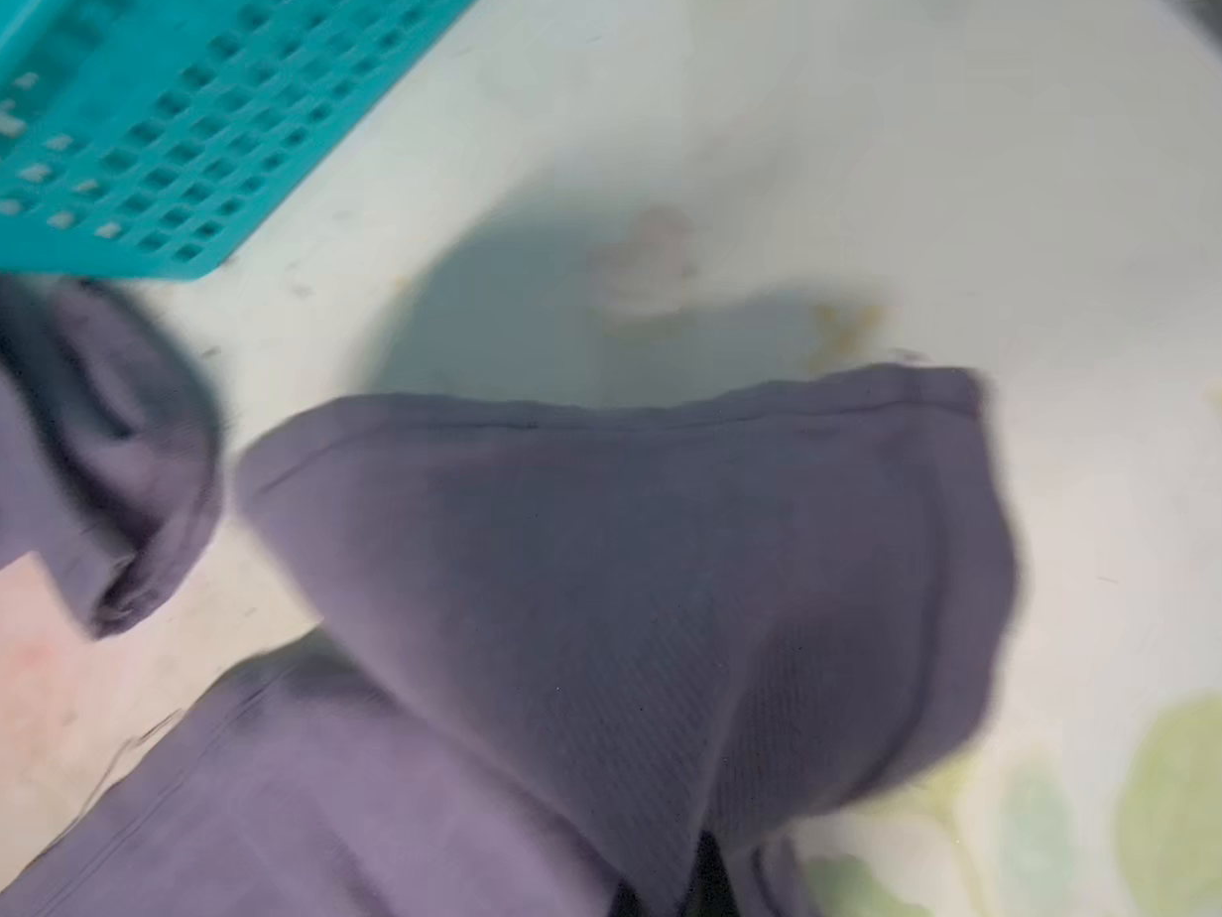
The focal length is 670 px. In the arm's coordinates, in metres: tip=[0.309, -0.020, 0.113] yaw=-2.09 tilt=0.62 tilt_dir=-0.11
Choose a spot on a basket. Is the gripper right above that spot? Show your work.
Basket: at (110, 150)
Where the gripper would land: (752, 698)
Error right in the picture ≈ -0.177 m
Error up in the picture ≈ 0.149 m
Picture right, in the arm's axes = (cos(yaw), sin(yaw)) = (cos(-2.09), sin(-2.09)) = (-0.496, -0.868)
Picture up, in the arm's axes = (-sin(yaw), cos(yaw)) = (0.868, -0.496)
Move = error right × picture right + error up × picture up = -0.177 × (-0.496, -0.868) + 0.149 × (0.868, -0.496) = (0.217, 0.080) m
New position = tip + move = (0.309, -0.020) + (0.217, 0.080) = (0.526, 0.060) m
Distance to move = √(0.217² + 0.080²) = 0.231 m
Lined up (within 0.02 m)? 0.231 ≥ 0.02, so no
